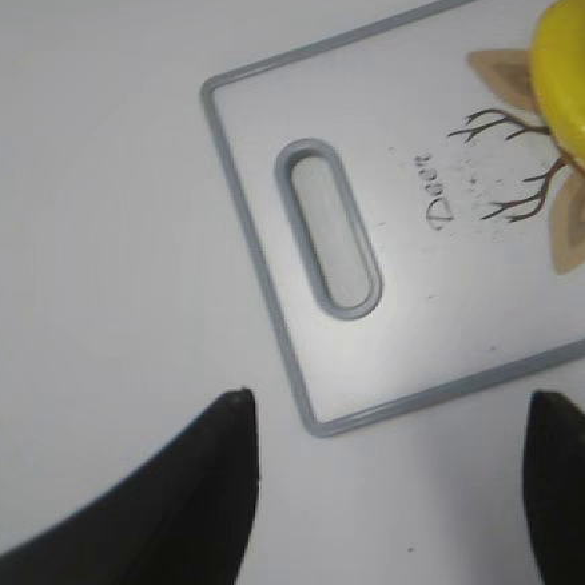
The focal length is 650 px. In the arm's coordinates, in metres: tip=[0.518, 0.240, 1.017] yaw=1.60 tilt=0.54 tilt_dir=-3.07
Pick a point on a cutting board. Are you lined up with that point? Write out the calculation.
Cutting board: pixel (438, 262)
Going straight down, the gripper lands at: (395, 407)
Gap right in the picture ≈ 0.024 m
Gap up in the picture ≈ 0.080 m
Picture right, in the arm's axes = (cos(yaw), sin(yaw)) = (cos(1.60), sin(1.60)) = (-0.029, 1.000)
Picture up, in the arm's axes = (-sin(yaw), cos(yaw)) = (-1.000, -0.029)
Move = gap right · picture right + gap up · picture up = 0.024 · (-0.029, 1.000) + 0.080 · (-1.000, -0.029) = (-0.081, 0.022) m
Goal = tip + move = (0.518, 0.240) + (-0.081, 0.022) = (0.437, 0.262) m
Distance to move = √((-0.081)² + 0.022²) = 0.084 m
Lined up (within 0.02 m)? 0.084 ≥ 0.02, so no
